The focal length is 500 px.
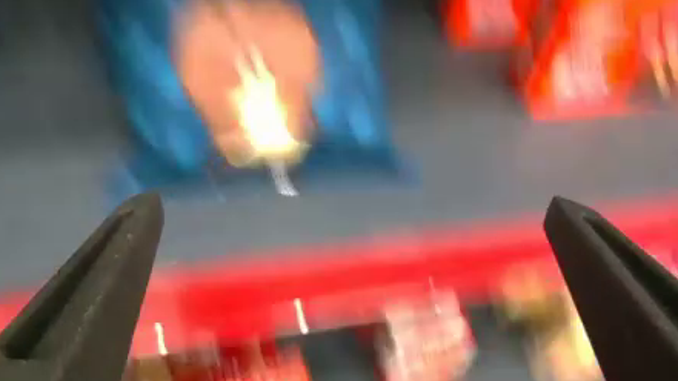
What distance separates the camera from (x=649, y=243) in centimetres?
37.9

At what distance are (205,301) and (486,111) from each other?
28.9 cm

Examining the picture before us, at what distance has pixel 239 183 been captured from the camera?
1.087 feet

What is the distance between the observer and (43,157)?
13.54 inches

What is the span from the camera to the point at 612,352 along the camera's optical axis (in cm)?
9.6

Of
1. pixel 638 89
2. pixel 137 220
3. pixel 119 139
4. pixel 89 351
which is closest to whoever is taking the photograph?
pixel 89 351

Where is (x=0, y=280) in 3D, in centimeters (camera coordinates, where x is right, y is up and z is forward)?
(-18.3, -4.9, 26.7)

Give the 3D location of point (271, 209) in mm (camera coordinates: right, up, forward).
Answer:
(-43, -13, 324)

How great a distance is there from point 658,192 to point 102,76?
0.45 m

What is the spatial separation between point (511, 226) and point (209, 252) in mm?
199

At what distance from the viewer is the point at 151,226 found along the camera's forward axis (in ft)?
0.37

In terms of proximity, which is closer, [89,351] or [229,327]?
[89,351]

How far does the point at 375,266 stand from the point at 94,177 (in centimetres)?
19.4

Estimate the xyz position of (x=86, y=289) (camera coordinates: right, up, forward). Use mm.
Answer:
(-45, -18, 89)

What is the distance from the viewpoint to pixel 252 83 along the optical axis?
0.970 feet

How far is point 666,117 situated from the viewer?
468mm

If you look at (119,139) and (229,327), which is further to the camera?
(119,139)

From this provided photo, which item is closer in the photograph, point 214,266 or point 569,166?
point 214,266

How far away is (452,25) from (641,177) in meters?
0.23

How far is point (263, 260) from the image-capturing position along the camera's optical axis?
0.29 m

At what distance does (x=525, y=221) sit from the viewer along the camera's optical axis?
0.35 m

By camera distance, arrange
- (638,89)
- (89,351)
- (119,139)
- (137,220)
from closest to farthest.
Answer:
1. (89,351)
2. (137,220)
3. (119,139)
4. (638,89)

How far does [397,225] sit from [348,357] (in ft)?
1.33
